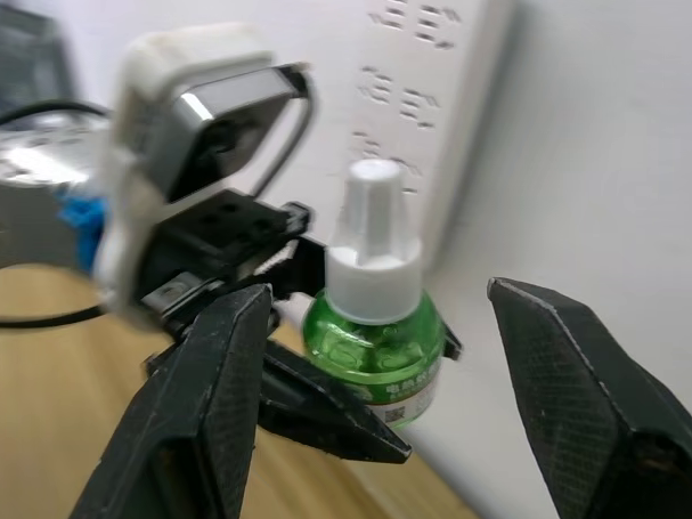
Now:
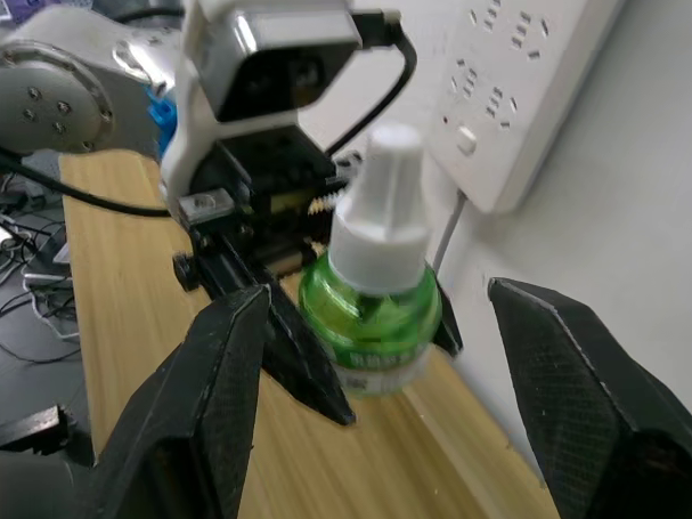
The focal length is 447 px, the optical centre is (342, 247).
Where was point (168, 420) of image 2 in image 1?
on the gripper
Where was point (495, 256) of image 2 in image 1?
hidden
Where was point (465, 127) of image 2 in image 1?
hidden
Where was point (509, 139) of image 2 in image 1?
[416, 203]
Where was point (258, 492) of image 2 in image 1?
out of view
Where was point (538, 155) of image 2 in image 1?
[446, 215]
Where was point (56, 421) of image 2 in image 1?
out of view
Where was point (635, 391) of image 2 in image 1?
on the gripper
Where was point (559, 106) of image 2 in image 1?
[457, 169]
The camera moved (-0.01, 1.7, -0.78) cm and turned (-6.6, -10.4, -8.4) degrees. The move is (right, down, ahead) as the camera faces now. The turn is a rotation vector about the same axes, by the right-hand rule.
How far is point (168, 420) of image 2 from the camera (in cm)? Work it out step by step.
Match in image 1: it moves with the camera, so can't triangulate
Depth ≈ 6.0 cm
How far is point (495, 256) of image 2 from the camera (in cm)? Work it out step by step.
Match in image 1: hidden, so can't triangulate
Depth ≈ 34.3 cm
